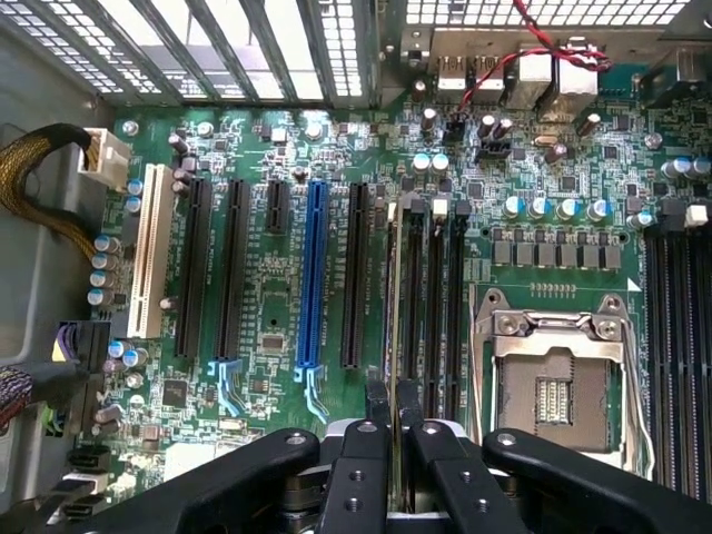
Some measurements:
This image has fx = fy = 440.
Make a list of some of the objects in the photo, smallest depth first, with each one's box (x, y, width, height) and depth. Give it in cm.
black yellow cable bundle: [0, 123, 100, 136], 16.2 cm
red black wire: [458, 0, 154, 111], 19.3 cm
green motherboard: [83, 67, 629, 435], 21.5 cm

